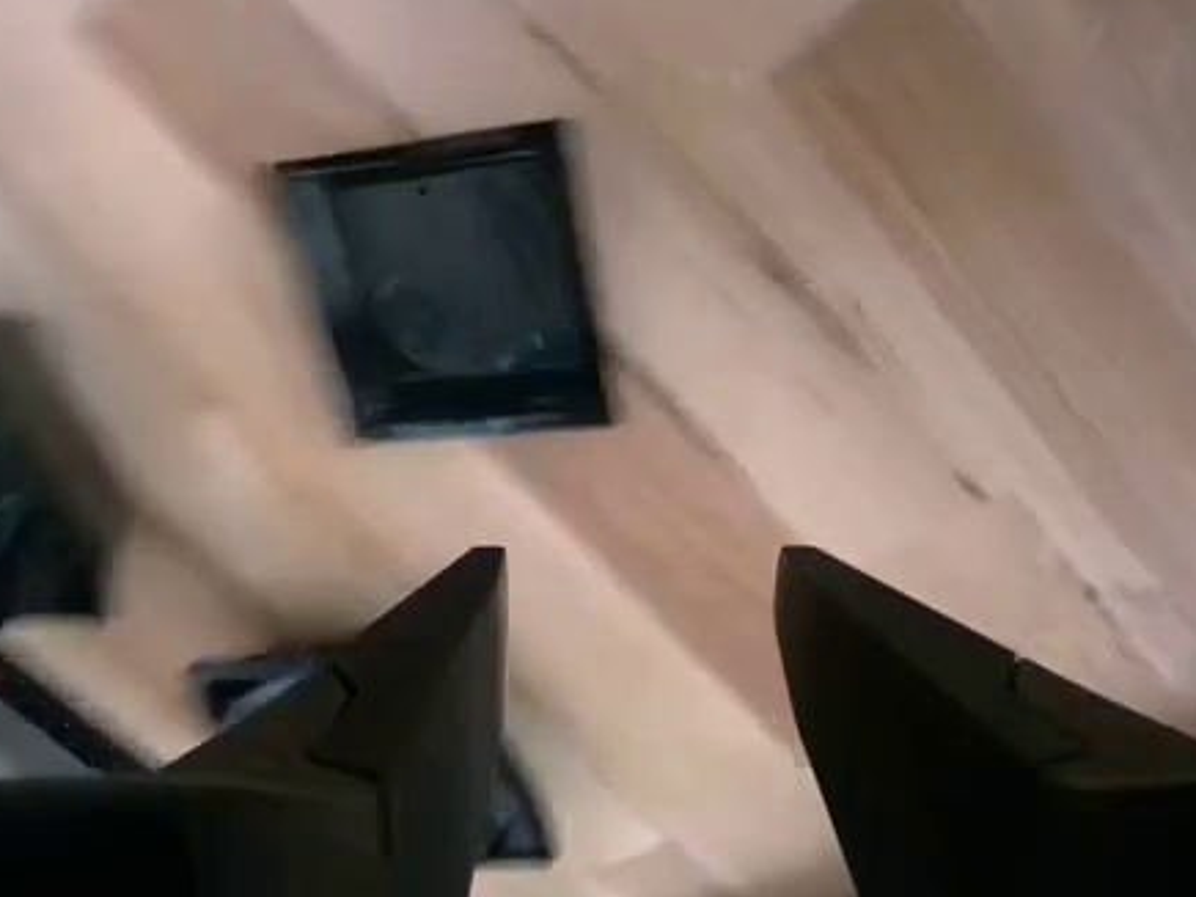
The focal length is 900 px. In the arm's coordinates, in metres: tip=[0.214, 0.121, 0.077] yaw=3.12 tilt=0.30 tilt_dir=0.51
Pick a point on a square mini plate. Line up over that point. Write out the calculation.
Square mini plate: at (433, 221)
Going straight down, the gripper lands at: (733, 318)
Gap right in the image ~ -0.061 m
Gap up in the image ~ 0.018 m
Image right, in the arm's axes = (cos(yaw), sin(yaw)) = (cos(3.12), sin(3.12)) = (-1.000, 0.022)
Image up, in the arm's axes = (-sin(yaw), cos(yaw)) = (-0.022, -1.000)
Move = gap right * image right + gap up * image up = -0.061 * (-1.000, 0.022) + 0.018 * (-0.022, -1.000) = (0.061, -0.019) m
Target = tip + move = (0.214, 0.121) + (0.061, -0.019) = (0.275, 0.102) m
Distance to move = sqrt(0.061**2 + (-0.019)**2) = 0.064 m
Already lined up (within 0.02 m)? 0.064 >= 0.02, so no
